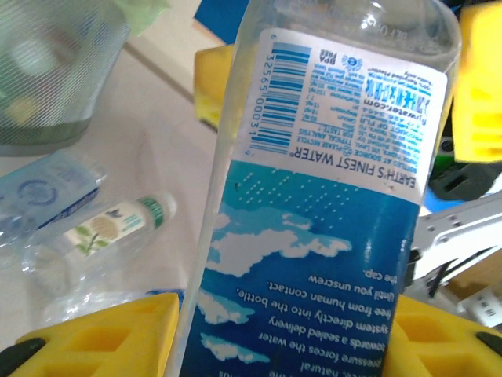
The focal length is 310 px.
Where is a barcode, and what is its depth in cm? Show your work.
Location: (278, 98)
Endpoints: (269, 151), (293, 44)
Apparent span = √((293 - 269)² + (151 - 44)²) = 110 px
Actual span ≈ 2.2 cm
Distance from the camera = focal length × actual span / apparent span = 310 × 2.2 / 110 = 6.2 cm
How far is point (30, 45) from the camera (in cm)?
26.2
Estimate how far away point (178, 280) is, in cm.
34.1
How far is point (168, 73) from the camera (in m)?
0.75
